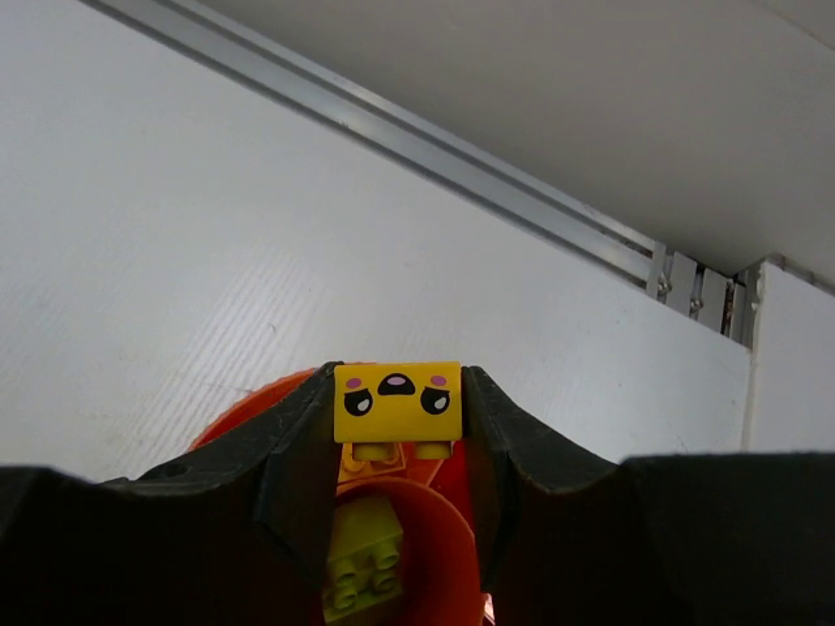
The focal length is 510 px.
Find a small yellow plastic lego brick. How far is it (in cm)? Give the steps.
Position in the image: (389, 403)
Edges: (396, 364), (398, 441)
Apparent span = √((398 − 396)² + (441 − 364)²) = 77 px
Actual span ≈ 1.9 cm
Distance from the camera = focal length × actual span / apparent span = 510 × 1.9 / 77 = 12.6 cm
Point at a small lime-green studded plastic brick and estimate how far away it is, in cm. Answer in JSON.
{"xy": [363, 590], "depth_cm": 18.1}
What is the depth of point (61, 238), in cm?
26.8
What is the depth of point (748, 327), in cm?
38.6
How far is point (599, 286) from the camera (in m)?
0.356
